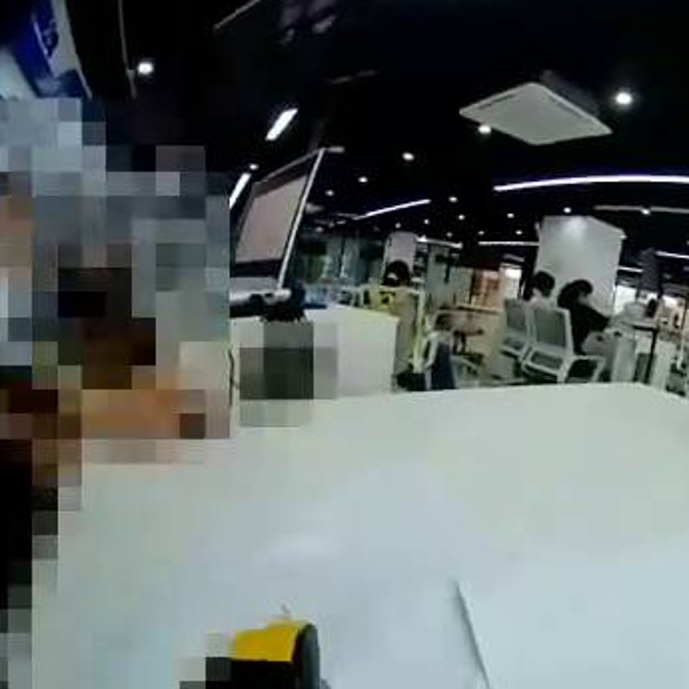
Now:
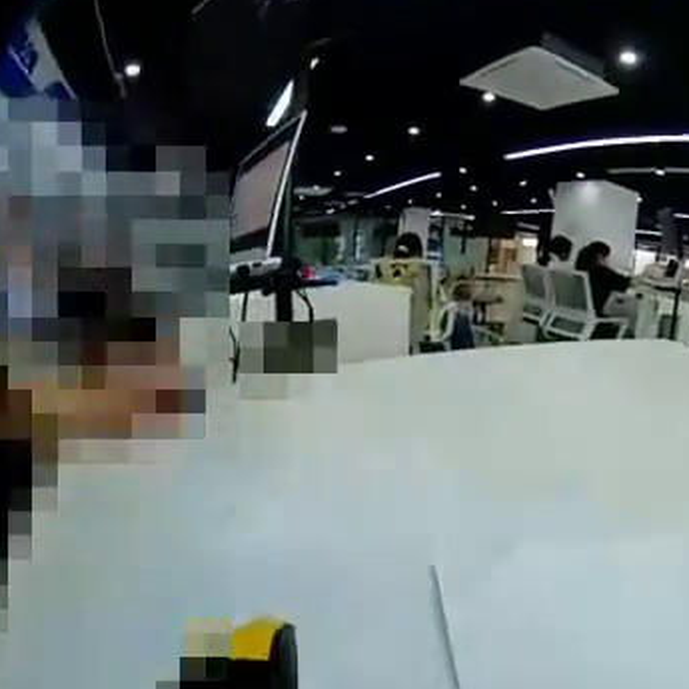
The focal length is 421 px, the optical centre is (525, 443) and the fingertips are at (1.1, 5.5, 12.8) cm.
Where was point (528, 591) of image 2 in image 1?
[528, 601]
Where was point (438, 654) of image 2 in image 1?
[459, 654]
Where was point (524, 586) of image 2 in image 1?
[524, 596]
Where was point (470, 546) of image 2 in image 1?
[474, 564]
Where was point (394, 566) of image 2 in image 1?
[408, 577]
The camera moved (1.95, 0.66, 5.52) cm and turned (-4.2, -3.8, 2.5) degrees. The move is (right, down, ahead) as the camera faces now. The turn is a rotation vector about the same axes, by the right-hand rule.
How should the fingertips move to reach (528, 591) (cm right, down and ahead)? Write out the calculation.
Match in image 1: (528, 601)
Lens distortion: small
Corrected for the turn = (528, 601) rotated by (4.2, 3.8, -2.5) degrees = (562, 566)
Disparity in x = 562 - 528 = 34 px
Pixels from centre = 562 - 525 = 37 px
Depth = (focal length * move right - pixels from centre * move ahead) / disparity = (421 * 1.95 - 37 * 5.52) / 34 = (820.95 - 204.24) / 34 = 616.71 / 34 = 18.1 cm
Right of the camera ~ 0.1 cm
Down from the camera ~ 6.7 cm
Offset = (right, down, depth) - fingertips = (0.1, 6.7, 18.1) - (1.1, 5.5, 12.8) = (-1.0, 1.2, 5.3) cm
Between the fingers? no
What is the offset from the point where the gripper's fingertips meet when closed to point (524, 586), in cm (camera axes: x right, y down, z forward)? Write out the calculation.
Match in image 1: (524, 596)
Lens distortion: small
Corrected for the turn = (524, 596) rotated by (4.2, 3.8, -2.5) degrees = (558, 562)
Disparity in x = 558 - 524 = 34 px
Pixels from centre = 558 - 525 = 33 px
Depth = (focal length * move right - pixels from centre * move ahead) / disparity = (421 * 1.95 - 33 * 5.52) / 34 = (820.95 - 182.16) / 34 = 638.79 / 34 = 18.8 cm
Right of the camera ~ -0.1 cm
Down from the camera ~ 6.6 cm
Offset = (right, down, depth) - fingertips = (-0.1, 6.6, 18.8) - (1.1, 5.5, 12.8) = (-1.2, 1.1, 6.0) cm
Between the fingers? no
